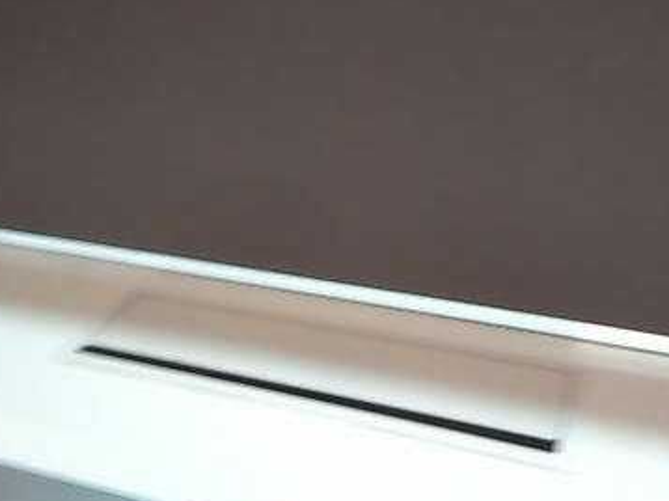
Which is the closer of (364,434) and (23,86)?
(364,434)

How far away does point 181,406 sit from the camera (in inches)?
23.99

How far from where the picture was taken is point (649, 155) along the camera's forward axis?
561mm

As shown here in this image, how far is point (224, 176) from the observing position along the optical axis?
0.702 metres

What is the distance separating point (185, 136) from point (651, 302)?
0.385 m

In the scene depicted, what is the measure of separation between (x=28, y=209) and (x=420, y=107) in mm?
413

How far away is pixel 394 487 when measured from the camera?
528mm

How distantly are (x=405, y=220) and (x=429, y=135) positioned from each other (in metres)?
0.078

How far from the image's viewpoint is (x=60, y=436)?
1.914ft

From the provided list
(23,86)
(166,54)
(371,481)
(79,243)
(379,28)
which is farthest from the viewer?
(79,243)

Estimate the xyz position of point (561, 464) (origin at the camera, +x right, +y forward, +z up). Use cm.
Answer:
(14.4, 54.0, -13.5)

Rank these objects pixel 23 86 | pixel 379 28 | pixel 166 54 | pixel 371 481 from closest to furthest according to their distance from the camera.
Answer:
1. pixel 371 481
2. pixel 379 28
3. pixel 166 54
4. pixel 23 86

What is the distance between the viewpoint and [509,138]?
591 millimetres

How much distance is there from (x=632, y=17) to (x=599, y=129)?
0.253 feet

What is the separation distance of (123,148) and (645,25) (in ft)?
1.405

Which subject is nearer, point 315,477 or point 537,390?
point 315,477

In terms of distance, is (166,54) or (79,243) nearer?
(166,54)

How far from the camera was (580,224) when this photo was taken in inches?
23.83

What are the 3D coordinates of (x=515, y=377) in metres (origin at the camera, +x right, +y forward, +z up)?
(0.133, 0.626, -0.093)

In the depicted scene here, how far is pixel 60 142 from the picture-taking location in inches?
29.49

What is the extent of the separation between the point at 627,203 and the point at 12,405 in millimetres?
459

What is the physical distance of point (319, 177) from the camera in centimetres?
66.8

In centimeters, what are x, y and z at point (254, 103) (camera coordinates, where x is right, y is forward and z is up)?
(-6.2, 65.4, 11.4)
